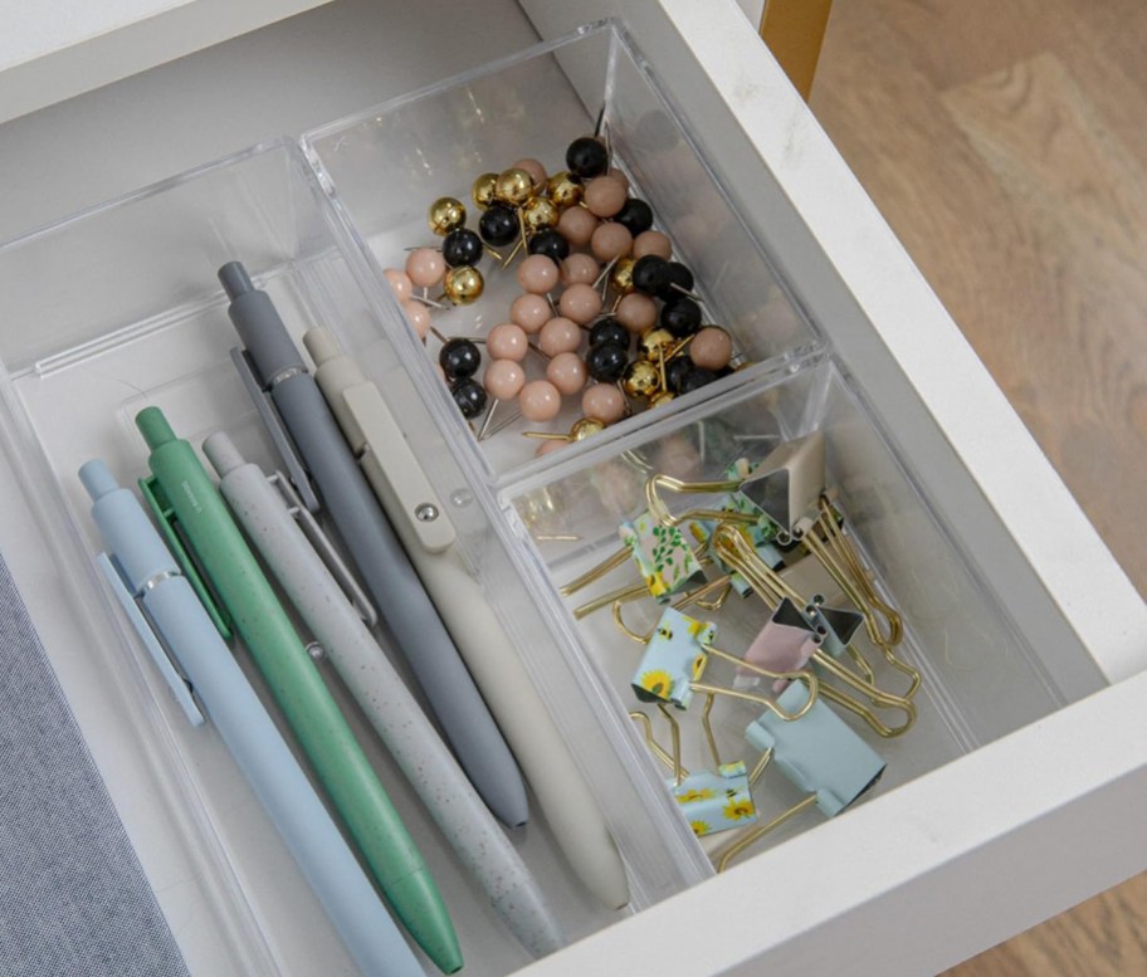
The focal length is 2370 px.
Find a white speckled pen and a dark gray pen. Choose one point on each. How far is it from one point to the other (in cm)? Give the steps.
White speckled pen: pixel (385, 701), depth ≈ 47.3 cm
Dark gray pen: pixel (375, 548), depth ≈ 49.0 cm
Offset across the image ≈ 3.0 cm
Depth offset = 49.0 − 47.3 = 1.7 cm
Total distance = √(offset across the image² + depth offset²) = √(3.0² + 1.7²) = 3.4 cm
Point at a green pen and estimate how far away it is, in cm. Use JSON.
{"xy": [297, 684], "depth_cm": 47.1}
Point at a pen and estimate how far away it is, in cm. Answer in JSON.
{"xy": [469, 620], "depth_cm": 48.6}
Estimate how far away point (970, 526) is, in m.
0.456
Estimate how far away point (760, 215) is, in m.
0.495
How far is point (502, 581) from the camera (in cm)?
49.3
